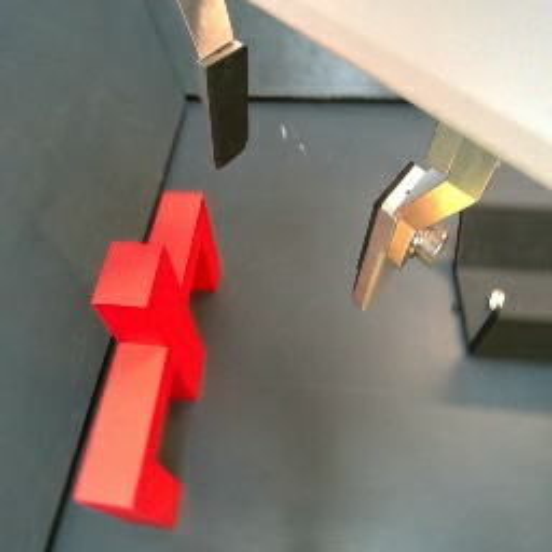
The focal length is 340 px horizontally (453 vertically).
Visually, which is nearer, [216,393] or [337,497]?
[337,497]

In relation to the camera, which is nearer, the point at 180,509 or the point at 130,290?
the point at 130,290

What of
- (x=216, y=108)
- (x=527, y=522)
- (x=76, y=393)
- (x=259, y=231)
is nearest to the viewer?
(x=216, y=108)

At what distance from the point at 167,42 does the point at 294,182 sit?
0.211 meters

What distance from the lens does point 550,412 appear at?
0.227m

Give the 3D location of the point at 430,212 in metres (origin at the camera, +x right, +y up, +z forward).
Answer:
(0.051, 0.016, 0.106)

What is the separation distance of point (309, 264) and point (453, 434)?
0.470 ft

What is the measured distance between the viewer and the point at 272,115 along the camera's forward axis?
390mm

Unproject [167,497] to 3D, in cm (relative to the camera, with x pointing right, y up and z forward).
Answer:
(-6.0, -9.6, 19.7)

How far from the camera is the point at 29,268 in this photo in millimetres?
234

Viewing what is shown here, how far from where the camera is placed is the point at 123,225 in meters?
0.298

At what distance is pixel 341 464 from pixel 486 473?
3.59 inches

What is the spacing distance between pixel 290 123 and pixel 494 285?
23.6 cm

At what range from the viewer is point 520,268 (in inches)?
10.58

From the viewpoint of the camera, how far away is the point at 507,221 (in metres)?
0.262

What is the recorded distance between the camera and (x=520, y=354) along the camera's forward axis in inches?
9.27

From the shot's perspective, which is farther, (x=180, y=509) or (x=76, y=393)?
(x=76, y=393)

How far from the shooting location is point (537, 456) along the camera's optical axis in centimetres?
21.6

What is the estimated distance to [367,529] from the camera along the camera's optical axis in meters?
0.204

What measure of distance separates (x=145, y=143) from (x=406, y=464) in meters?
0.313

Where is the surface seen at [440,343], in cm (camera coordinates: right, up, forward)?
(13.0, -3.7, 25.4)

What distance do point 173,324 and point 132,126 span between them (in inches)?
8.11

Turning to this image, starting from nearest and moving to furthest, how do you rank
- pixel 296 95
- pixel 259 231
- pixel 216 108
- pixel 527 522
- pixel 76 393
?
pixel 216 108
pixel 527 522
pixel 76 393
pixel 259 231
pixel 296 95
